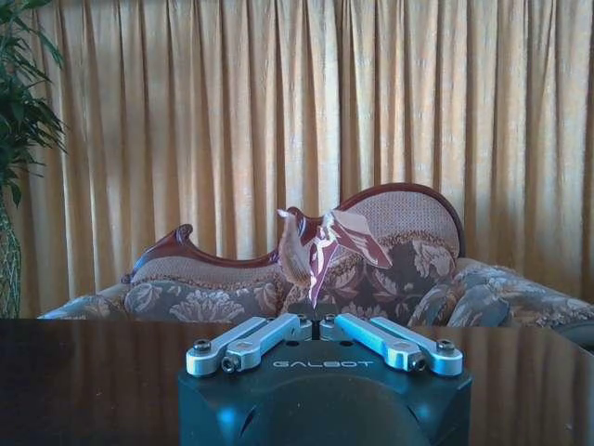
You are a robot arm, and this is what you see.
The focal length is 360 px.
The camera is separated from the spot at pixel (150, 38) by 7.7 feet.
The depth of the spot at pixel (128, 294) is 5.3 feet.
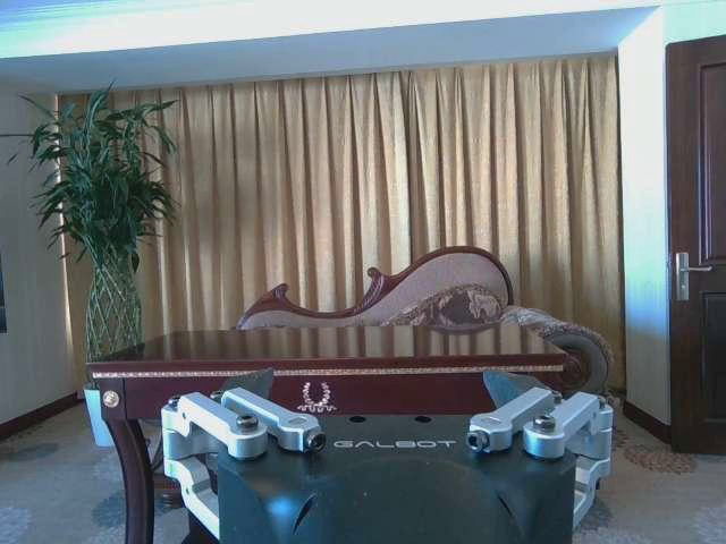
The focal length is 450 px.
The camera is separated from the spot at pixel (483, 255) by 8.6 feet.
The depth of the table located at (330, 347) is 3.9 feet.
